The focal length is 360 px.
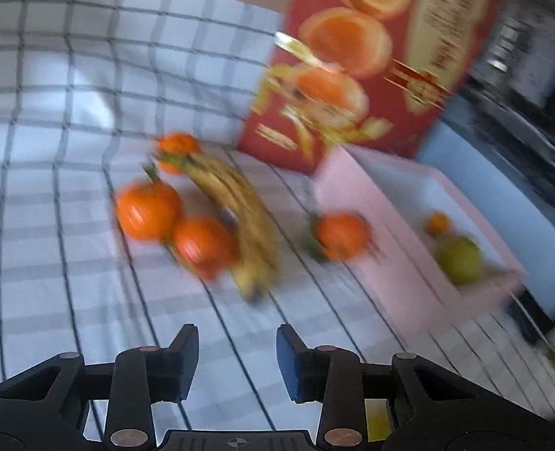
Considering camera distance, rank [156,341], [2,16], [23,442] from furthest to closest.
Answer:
[2,16] → [156,341] → [23,442]

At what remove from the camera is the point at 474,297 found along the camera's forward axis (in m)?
0.28

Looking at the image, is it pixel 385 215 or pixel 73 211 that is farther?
pixel 385 215

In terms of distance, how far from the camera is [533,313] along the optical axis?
366 mm

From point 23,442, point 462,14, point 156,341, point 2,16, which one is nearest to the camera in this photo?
point 23,442

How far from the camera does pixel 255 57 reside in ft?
1.30

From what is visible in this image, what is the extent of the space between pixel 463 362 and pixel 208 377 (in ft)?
0.80

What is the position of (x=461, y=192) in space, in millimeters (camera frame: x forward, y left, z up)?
(465, -261, 49)

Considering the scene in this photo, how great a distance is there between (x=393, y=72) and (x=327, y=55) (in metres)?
0.08

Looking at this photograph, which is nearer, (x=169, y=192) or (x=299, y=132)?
(x=169, y=192)

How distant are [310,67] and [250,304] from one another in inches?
9.64

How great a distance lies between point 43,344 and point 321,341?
0.19 m

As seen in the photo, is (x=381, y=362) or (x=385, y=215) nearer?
(x=381, y=362)

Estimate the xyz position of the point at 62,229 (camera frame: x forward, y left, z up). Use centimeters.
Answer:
(23.0, 15.5, -0.1)

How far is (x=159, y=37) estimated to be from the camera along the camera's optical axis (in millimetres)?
327

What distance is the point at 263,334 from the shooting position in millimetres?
237

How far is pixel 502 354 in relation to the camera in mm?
331

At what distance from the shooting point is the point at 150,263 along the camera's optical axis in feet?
0.80

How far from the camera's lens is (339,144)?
39.6 cm

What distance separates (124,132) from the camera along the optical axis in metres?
0.30

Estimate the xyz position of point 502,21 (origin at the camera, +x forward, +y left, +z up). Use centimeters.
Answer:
(44.8, -38.7, 34.2)

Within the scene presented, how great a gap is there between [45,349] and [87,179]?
0.16m

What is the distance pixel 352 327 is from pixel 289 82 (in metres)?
0.25
